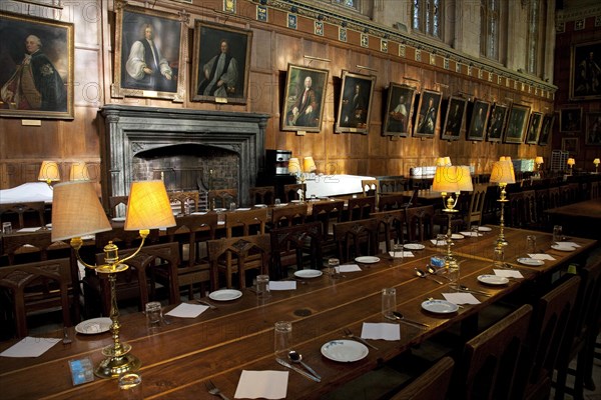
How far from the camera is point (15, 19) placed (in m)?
5.59

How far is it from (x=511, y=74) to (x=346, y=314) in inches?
668

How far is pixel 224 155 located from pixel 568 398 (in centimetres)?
659

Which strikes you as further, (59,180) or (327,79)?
(327,79)

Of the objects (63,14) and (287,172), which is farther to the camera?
(287,172)

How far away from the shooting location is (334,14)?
940cm

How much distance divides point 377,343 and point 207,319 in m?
0.83

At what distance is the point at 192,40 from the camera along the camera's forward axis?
729cm

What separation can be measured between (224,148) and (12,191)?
3.37 m

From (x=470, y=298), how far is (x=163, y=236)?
9.50 feet

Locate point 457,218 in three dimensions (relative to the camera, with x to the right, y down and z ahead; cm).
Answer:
(264, 31, 709)

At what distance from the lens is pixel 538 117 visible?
720 inches

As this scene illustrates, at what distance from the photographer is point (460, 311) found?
220cm

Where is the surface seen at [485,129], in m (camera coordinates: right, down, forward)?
(6.72, -2.57, 15.34)

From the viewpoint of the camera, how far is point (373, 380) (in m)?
2.81

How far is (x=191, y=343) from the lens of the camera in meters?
1.83

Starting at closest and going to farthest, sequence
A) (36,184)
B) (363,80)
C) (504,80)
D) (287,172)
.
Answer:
(36,184) → (287,172) → (363,80) → (504,80)

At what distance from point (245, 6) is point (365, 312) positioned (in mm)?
7260

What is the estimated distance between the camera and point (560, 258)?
3.29 metres

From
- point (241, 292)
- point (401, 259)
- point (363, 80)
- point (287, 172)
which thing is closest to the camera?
point (241, 292)

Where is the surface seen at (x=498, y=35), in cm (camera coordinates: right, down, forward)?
(754, -628, 1608)

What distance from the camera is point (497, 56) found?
16125mm

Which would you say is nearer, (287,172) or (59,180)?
(59,180)
